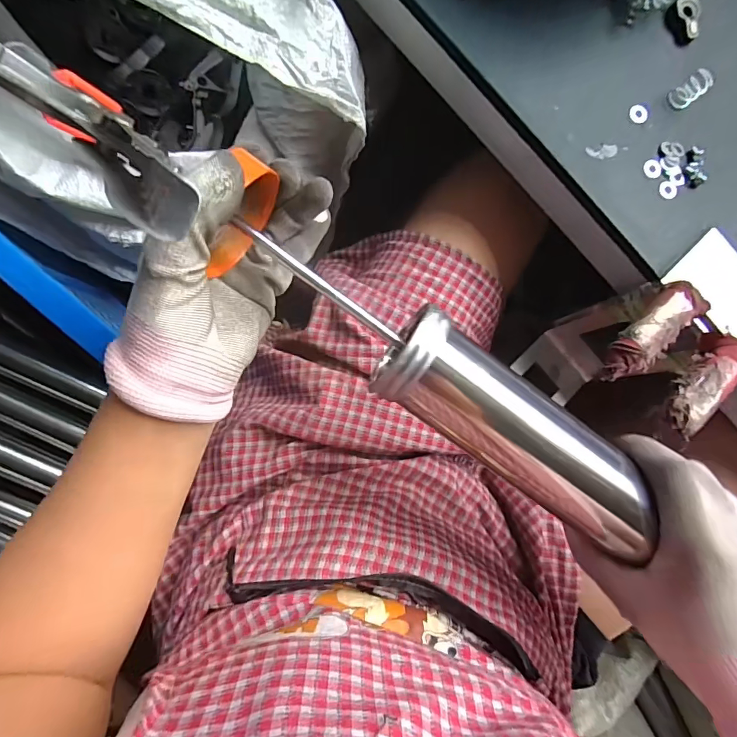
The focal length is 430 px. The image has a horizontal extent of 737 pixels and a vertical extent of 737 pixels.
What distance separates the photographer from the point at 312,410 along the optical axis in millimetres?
342

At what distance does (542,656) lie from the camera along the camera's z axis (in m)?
0.30

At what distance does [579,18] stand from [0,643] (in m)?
0.51

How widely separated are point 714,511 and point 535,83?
0.28 meters

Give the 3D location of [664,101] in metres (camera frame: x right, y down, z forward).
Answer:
(0.209, -0.189, 0.306)

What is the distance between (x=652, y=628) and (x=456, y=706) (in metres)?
0.12

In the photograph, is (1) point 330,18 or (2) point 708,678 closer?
(2) point 708,678

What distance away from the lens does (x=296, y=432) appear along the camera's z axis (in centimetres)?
34.1

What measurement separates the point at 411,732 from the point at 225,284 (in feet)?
0.72

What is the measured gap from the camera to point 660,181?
30.4 cm

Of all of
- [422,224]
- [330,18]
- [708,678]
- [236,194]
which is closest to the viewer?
[236,194]

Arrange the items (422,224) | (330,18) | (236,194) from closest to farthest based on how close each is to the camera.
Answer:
(236,194) < (330,18) < (422,224)

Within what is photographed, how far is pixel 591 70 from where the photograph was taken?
299 mm

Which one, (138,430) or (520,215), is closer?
(138,430)

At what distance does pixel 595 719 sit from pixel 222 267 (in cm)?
62.1

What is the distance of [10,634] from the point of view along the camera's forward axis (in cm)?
21.7

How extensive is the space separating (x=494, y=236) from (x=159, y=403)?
0.33 meters

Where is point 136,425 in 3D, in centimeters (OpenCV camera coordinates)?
(-11.4, 2.8, 21.2)

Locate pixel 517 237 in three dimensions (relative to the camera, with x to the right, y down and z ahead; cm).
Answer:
(13.7, -12.1, 40.0)

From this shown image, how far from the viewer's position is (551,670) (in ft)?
1.01

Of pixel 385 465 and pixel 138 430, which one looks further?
pixel 385 465

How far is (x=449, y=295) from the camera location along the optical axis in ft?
1.18

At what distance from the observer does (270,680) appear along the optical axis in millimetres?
183
